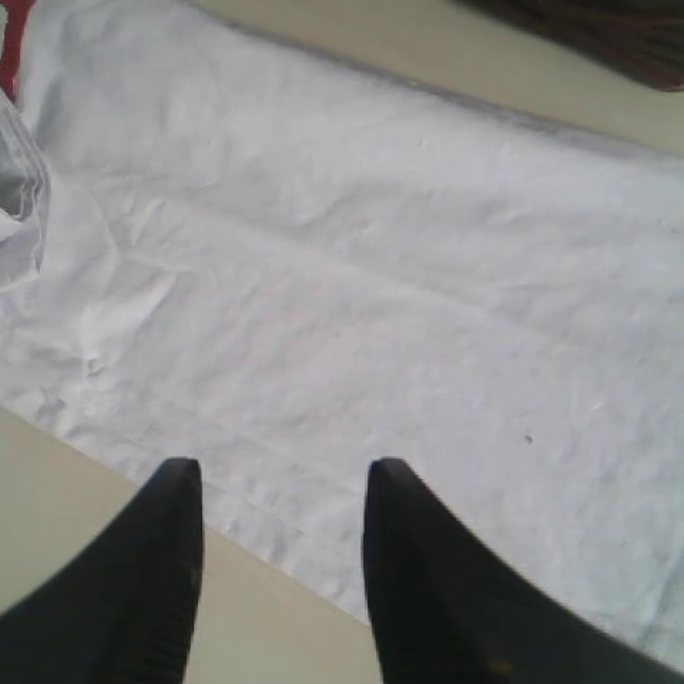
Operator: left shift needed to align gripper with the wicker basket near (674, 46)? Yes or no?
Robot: No.
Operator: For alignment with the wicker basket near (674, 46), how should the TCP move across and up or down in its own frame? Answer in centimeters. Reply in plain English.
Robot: In the end effector's frame, pointing the fingers straight at the wicker basket near (674, 46) calls for a shift of 16.9 cm to the right and 7.4 cm up.
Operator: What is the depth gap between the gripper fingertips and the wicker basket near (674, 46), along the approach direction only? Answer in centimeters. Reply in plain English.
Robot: Measured along the approach axis, the fingertips are short of the wicker basket near (674, 46) by 22.2 cm.
